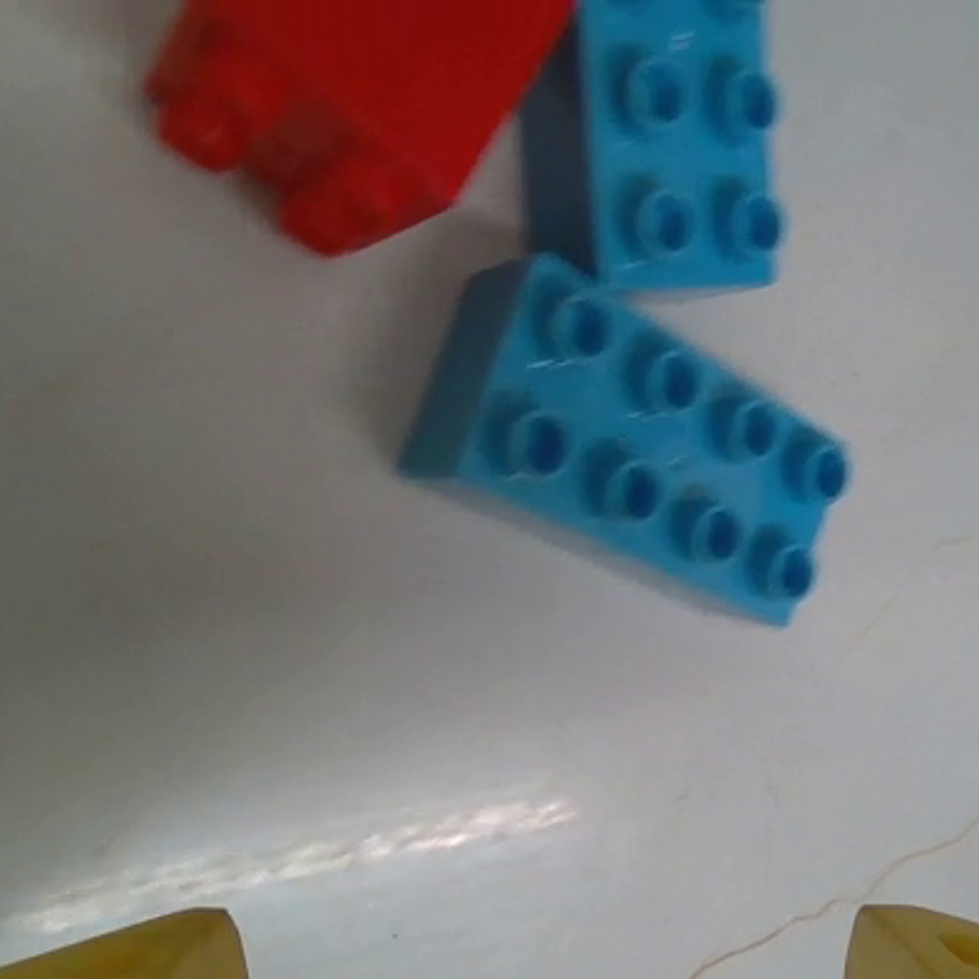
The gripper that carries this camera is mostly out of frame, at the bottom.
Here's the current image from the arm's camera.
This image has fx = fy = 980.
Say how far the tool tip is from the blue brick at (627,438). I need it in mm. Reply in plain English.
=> The distance separating the blue brick at (627,438) from the fingertips is 70mm.
